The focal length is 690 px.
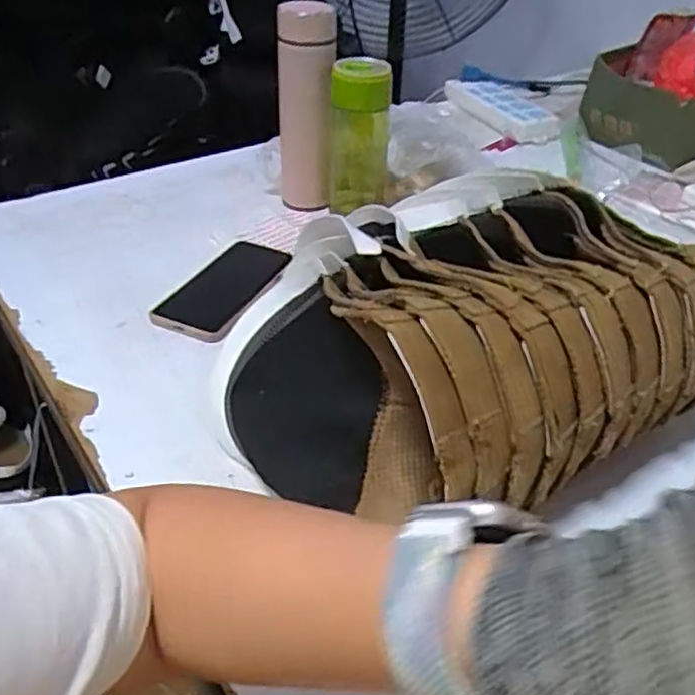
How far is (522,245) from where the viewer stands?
49.6 centimetres

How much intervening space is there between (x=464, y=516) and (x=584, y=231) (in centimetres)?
33.4

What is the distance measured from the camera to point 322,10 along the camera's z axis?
2.440 ft

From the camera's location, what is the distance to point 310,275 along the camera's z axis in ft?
1.716

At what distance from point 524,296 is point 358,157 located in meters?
0.494

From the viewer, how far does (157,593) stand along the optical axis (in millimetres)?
311

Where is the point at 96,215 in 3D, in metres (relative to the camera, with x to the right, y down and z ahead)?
(-0.317, -0.168, 0.876)

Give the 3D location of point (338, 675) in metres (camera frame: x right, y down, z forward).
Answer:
(-0.003, 0.123, 0.261)

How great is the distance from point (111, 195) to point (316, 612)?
763 millimetres

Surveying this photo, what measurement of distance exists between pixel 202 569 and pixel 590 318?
27.9cm

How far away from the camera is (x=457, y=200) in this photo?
0.527m

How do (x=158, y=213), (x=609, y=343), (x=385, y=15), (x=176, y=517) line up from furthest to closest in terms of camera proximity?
(x=385, y=15) > (x=158, y=213) > (x=609, y=343) > (x=176, y=517)

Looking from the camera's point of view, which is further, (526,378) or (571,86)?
(571,86)

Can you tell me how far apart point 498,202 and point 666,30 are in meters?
0.809

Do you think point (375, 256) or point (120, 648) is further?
point (375, 256)

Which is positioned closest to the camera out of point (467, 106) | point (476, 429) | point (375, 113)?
point (476, 429)

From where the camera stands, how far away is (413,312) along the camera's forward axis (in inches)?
16.19

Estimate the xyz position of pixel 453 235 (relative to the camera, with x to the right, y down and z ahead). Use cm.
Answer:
(8.0, -8.4, 51.5)

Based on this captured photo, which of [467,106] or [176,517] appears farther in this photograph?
[467,106]

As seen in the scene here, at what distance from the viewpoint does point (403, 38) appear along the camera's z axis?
1.560m

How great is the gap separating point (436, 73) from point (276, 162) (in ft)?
2.751

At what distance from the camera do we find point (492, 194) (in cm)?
52.3

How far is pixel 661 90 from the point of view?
0.965 meters
